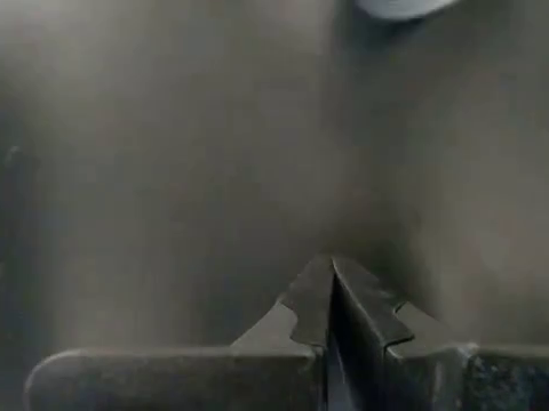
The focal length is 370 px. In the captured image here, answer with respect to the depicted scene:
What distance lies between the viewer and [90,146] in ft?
0.449

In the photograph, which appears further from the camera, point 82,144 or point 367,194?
point 82,144

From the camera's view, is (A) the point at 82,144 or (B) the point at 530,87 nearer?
(B) the point at 530,87

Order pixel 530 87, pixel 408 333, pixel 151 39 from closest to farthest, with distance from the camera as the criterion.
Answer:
pixel 408 333
pixel 530 87
pixel 151 39

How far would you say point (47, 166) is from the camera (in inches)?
5.46

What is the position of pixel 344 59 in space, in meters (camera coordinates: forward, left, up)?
(0.120, -0.023, 0.048)

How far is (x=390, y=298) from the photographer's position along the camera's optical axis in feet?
0.244

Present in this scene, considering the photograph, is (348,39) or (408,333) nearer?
(408,333)

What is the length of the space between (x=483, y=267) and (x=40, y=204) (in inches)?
5.81

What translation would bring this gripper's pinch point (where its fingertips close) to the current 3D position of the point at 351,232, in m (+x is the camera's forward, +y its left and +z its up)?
(0.003, -0.006, 0.012)

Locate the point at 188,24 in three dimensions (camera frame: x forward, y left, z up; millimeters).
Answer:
(134, 30, 64)

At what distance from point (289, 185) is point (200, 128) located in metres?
0.037

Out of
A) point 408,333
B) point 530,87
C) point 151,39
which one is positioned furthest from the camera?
point 151,39

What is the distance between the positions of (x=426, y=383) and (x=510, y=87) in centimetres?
10.0

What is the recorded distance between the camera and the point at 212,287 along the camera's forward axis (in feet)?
0.391

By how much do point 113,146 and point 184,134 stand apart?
0.088 ft

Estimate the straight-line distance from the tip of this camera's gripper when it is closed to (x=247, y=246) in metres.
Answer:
0.029

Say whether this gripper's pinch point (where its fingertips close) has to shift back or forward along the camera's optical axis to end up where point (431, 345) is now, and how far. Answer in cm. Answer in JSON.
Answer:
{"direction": "back", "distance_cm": 5.2}

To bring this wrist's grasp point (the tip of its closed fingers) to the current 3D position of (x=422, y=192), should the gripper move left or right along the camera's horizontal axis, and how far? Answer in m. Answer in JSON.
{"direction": "right", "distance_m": 0.027}

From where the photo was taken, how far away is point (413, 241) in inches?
4.21

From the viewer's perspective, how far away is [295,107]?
0.401ft

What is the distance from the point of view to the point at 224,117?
127 millimetres

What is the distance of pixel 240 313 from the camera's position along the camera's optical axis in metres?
0.116

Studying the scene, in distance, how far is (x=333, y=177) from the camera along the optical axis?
0.381 ft

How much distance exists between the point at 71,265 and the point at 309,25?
0.115 meters

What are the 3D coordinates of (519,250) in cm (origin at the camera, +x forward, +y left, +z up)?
(9.9, -6.9, -1.3)
